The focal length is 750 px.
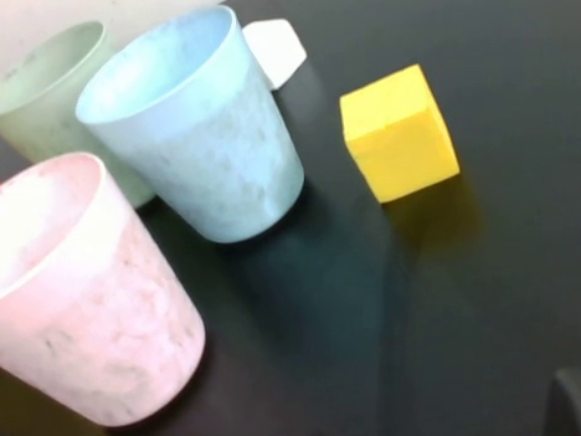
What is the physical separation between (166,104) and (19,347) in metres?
0.104

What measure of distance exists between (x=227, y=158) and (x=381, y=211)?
70 mm

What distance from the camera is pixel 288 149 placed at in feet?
1.081

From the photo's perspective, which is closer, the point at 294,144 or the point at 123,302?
the point at 123,302

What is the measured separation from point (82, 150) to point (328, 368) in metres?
0.204

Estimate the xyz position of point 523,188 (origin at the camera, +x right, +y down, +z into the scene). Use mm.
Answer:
(79, -10, 254)

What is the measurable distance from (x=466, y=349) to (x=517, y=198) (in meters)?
0.061

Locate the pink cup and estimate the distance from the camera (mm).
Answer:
(70,281), 241 mm

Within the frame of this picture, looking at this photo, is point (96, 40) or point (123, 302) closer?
point (123, 302)

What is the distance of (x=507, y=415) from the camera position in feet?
0.649

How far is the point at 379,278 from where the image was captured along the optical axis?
258 mm

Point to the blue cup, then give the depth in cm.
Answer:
(199,133), 30.0 cm

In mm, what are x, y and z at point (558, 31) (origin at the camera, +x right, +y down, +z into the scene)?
(110, -77, 310)

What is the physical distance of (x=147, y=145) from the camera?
302 millimetres

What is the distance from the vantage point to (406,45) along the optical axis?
37.4 centimetres

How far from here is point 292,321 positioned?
0.879 ft

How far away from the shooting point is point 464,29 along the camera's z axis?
35.1cm

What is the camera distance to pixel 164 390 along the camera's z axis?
10.90 inches
